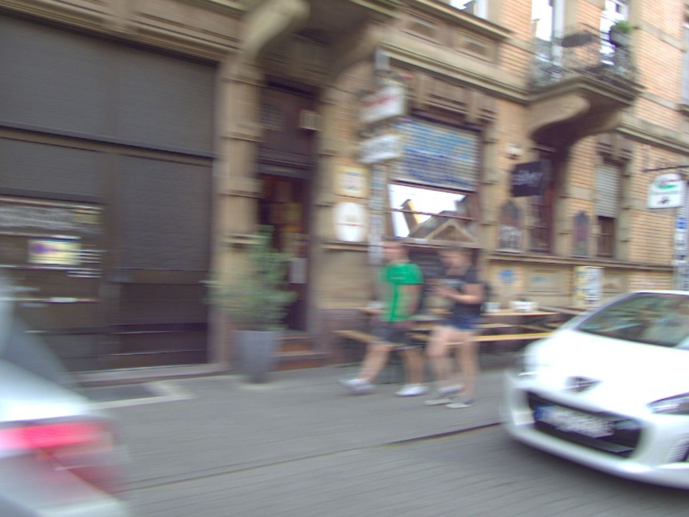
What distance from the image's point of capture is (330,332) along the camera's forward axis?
768 centimetres

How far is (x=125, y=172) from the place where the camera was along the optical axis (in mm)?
6464

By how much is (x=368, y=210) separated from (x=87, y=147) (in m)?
3.85

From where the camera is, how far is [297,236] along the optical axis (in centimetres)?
833

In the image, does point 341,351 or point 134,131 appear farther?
point 341,351

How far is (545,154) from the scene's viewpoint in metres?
11.3

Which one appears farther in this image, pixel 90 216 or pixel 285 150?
pixel 285 150

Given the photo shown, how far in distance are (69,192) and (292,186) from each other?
10.6 ft

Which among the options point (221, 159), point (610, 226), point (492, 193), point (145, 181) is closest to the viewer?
point (145, 181)

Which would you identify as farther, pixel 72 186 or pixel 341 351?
pixel 341 351

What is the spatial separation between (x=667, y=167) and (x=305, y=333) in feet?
34.6

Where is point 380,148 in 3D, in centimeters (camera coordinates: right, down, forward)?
(46, -140, 760)

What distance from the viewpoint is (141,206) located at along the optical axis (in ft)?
21.7

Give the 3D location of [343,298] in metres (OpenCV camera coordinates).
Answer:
(-0.03, 0.55, 8.03)

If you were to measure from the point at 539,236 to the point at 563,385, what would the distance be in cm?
768

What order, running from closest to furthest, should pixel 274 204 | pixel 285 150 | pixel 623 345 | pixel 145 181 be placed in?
pixel 623 345
pixel 145 181
pixel 285 150
pixel 274 204

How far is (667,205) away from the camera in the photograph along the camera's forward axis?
13.8 metres

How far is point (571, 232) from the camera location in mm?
11376

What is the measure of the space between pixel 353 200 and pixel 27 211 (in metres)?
4.17

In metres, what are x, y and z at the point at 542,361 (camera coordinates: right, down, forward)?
(1.60, 0.80, 4.64)

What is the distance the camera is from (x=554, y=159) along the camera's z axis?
11287 mm

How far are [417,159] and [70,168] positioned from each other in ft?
17.0

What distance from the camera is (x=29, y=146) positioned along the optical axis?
5.84 metres
